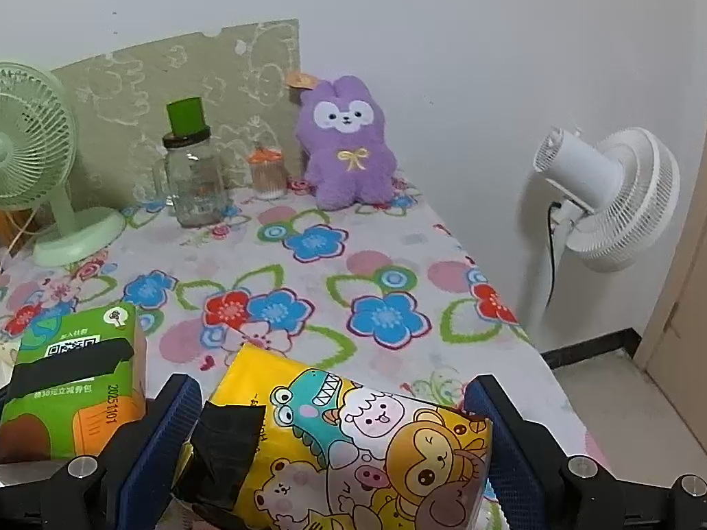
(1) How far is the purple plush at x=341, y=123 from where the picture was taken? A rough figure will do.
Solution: Approximately 60 cm
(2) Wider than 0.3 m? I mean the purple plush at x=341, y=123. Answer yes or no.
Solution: No
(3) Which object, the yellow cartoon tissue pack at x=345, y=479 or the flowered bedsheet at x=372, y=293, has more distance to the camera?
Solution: The flowered bedsheet
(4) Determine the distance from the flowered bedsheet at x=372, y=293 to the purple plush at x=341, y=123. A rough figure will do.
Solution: Approximately 29 cm
